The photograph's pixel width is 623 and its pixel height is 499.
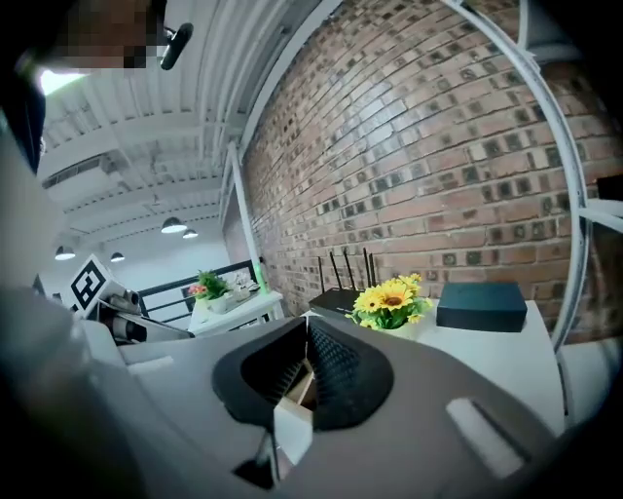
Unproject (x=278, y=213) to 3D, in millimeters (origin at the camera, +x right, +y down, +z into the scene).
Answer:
(-259, -264, 1198)

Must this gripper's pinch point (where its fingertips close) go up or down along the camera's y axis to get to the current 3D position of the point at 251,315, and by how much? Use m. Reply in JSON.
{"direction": "down", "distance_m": 0.355}

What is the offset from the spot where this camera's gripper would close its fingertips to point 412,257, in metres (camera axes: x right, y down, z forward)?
(0.376, -0.009, 0.359)

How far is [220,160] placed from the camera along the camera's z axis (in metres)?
1.850

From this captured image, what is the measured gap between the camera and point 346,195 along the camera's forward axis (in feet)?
2.106

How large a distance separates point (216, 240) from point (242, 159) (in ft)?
11.868

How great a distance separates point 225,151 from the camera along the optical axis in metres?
1.753

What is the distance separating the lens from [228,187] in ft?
8.729

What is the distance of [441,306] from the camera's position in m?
0.288

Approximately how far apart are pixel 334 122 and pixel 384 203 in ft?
1.508

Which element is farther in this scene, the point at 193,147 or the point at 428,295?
the point at 193,147

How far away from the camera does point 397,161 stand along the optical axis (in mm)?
426

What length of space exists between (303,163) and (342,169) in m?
0.309

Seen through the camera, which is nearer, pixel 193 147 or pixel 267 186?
pixel 267 186

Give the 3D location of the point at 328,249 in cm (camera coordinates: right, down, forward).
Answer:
(10.5, 2.0, 81.6)

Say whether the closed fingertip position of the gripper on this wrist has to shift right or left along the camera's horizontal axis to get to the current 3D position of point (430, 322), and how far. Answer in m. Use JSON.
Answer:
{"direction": "right", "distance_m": 0.354}

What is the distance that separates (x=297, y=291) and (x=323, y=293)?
0.645m

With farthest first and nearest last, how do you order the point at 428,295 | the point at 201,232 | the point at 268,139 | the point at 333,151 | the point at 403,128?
the point at 201,232 → the point at 268,139 → the point at 333,151 → the point at 428,295 → the point at 403,128

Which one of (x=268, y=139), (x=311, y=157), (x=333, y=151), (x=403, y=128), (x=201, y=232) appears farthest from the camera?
(x=201, y=232)

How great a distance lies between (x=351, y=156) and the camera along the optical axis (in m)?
0.562

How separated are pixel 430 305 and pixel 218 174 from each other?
12.447ft

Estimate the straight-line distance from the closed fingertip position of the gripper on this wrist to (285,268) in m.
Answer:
1.257

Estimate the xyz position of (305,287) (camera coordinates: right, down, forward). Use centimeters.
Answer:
(-3.6, 32.6, 112.4)

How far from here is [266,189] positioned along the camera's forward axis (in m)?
1.296

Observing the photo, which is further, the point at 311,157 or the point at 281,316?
the point at 281,316

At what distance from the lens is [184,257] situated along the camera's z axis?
12.174ft

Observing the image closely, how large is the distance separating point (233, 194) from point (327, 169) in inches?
101.15
